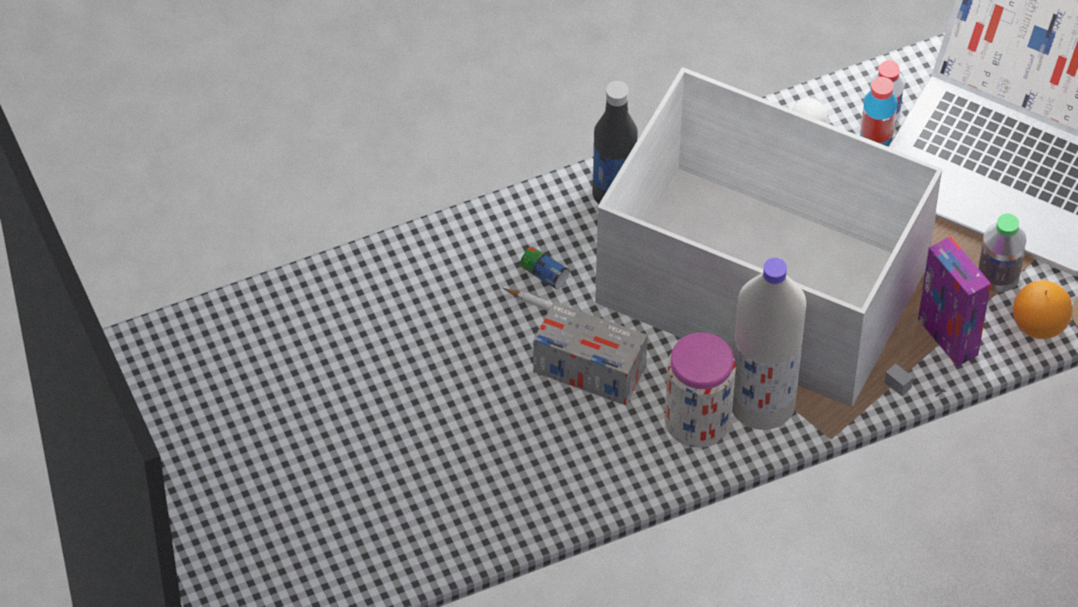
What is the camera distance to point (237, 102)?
6616 mm

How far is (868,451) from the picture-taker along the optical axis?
6.217 metres

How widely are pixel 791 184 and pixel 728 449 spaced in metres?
0.403

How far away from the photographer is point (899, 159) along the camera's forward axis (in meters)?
5.102

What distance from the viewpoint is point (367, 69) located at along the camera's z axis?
6.659 m

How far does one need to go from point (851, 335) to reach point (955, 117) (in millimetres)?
527

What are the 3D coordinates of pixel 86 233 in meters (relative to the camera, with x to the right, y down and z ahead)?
(-0.758, -0.118, 6.457)

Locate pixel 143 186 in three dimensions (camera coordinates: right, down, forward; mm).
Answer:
(-669, -199, 6514)

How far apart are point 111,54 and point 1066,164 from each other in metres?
1.997

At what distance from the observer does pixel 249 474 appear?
5.068m

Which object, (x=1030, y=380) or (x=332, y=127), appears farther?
(x=332, y=127)

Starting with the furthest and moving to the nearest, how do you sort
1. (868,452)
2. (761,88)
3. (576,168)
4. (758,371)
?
(761,88) → (868,452) → (576,168) → (758,371)

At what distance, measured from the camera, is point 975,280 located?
5044mm

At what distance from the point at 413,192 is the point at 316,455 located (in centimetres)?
147.8

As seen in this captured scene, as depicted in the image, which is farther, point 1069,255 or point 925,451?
point 925,451

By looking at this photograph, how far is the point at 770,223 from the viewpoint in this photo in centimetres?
530.0

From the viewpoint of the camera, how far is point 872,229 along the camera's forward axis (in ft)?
17.234

